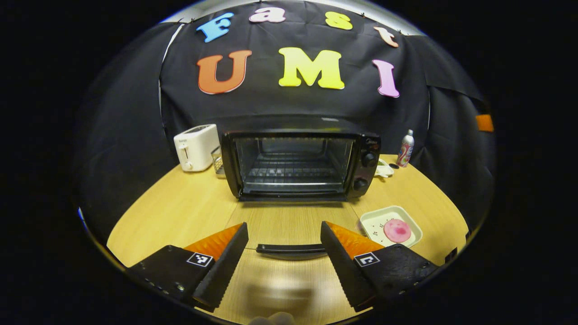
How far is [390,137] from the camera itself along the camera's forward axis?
2.364 ft

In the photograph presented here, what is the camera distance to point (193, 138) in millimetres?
410

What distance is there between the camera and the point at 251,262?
0.199 metres

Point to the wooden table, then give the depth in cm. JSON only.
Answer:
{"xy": [180, 212], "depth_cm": 28.6}

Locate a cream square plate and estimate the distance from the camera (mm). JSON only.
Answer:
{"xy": [372, 218], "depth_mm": 280}

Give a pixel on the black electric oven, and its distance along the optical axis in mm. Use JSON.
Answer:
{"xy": [295, 165], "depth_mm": 429}

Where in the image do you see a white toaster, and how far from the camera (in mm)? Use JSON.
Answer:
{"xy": [195, 146], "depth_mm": 427}

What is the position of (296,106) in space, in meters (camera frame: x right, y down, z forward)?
(0.048, -0.336, 0.666)

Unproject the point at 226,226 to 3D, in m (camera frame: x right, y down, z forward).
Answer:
(-0.135, 0.154, 0.274)

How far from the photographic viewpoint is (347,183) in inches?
12.44

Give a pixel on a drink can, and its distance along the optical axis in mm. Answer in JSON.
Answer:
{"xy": [407, 148], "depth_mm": 458}

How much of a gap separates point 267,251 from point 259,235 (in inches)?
2.52

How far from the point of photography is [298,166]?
423 mm

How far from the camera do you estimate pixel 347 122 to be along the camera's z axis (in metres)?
0.391

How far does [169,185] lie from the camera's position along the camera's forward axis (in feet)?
1.247

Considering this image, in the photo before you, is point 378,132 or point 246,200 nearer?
point 246,200

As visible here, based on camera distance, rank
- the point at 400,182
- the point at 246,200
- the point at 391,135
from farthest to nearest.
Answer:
1. the point at 391,135
2. the point at 400,182
3. the point at 246,200

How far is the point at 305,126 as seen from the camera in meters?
0.292

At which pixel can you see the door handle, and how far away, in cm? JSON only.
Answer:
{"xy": [289, 248], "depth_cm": 20.4}

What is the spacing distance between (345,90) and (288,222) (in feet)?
2.439

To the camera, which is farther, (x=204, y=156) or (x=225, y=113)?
(x=225, y=113)

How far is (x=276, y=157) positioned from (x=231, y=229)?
369 millimetres

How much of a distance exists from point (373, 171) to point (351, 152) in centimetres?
7.6
